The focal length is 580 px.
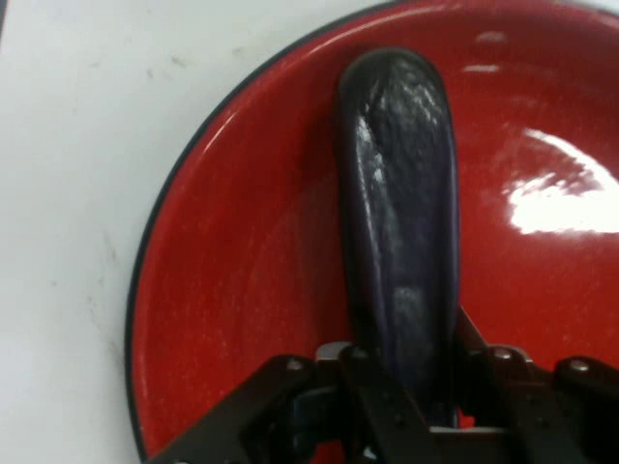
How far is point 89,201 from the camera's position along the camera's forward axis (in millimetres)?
235

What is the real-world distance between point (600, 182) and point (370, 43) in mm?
104

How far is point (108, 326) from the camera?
0.748ft

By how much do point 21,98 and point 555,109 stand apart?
21.4 centimetres

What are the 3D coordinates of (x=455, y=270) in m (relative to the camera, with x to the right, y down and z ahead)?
(0.042, 0.011, 0.169)

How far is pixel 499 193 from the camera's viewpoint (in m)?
0.23

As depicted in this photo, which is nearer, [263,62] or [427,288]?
[427,288]

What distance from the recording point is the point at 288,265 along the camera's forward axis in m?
0.23

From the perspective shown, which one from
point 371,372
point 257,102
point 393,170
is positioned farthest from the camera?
point 257,102

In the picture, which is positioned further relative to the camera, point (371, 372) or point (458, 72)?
point (458, 72)

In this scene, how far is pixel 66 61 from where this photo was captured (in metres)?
0.24

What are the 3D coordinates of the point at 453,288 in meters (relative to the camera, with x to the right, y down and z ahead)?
(0.041, 0.016, 0.168)

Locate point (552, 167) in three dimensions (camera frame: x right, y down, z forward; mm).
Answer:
(95, -25, 231)

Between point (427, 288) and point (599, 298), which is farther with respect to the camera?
point (599, 298)

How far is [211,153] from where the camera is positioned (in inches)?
8.26

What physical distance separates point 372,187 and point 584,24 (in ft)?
0.37

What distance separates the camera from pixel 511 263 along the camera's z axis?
227 mm

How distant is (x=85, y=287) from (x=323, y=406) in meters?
0.14

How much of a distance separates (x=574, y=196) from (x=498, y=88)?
51mm

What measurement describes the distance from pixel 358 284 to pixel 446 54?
105 mm

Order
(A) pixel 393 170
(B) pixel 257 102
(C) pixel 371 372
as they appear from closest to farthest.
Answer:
(C) pixel 371 372, (A) pixel 393 170, (B) pixel 257 102

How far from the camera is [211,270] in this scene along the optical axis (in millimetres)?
221

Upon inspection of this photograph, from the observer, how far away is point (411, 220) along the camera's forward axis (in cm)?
16.5
